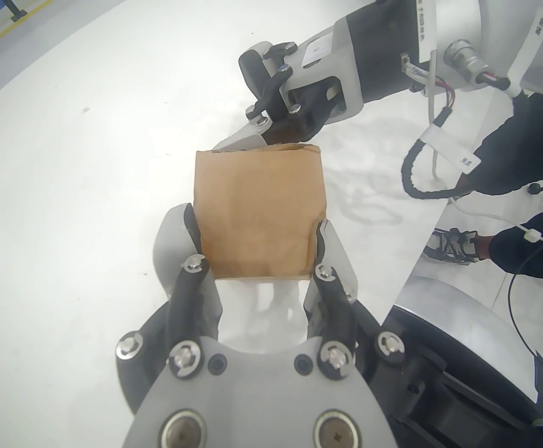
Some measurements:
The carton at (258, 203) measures 7.7 cm across.
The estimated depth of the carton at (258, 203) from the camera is 11.7 cm.
